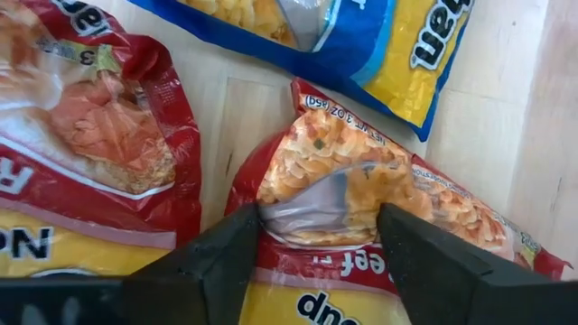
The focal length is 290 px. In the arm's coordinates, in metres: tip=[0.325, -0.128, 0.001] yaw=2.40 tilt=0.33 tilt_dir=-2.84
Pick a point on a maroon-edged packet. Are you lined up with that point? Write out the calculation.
Maroon-edged packet: pixel (362, 195)
Where the gripper would land: (318, 216)
Offset right in the image ≈ 0.010 m
Offset up in the image ≈ 0.011 m
Image right, in the arm's axes = (cos(yaw), sin(yaw)) = (cos(2.40), sin(2.40)) = (-0.737, 0.675)
Image up, in the arm's axes = (-sin(yaw), cos(yaw)) = (-0.675, -0.737)
Move = offset right * image right + offset up * image up = 0.010 * (-0.737, 0.675) + 0.011 * (-0.675, -0.737) = (-0.015, -0.001) m
Goal = tip + move = (0.325, -0.128) + (-0.015, -0.001) = (0.310, -0.129) m
Length of the move = sqrt((-0.015)^2 + (-0.001)^2) = 0.015 m
Lined up (within 0.02 m)? 0.015 < 0.02, so yes
